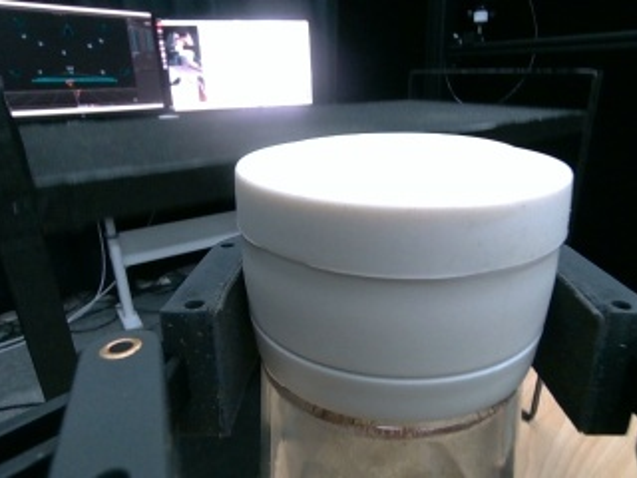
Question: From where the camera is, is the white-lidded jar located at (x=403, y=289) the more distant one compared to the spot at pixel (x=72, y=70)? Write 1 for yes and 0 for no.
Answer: 0

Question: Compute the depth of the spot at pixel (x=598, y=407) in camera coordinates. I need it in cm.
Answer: 7.0 cm

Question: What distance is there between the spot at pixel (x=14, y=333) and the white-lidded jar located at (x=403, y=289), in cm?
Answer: 176.9 cm

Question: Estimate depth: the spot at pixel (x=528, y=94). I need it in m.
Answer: 1.245 m

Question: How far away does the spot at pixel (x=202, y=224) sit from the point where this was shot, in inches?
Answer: 62.6 in

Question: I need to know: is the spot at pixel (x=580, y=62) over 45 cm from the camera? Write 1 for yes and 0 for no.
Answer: 1

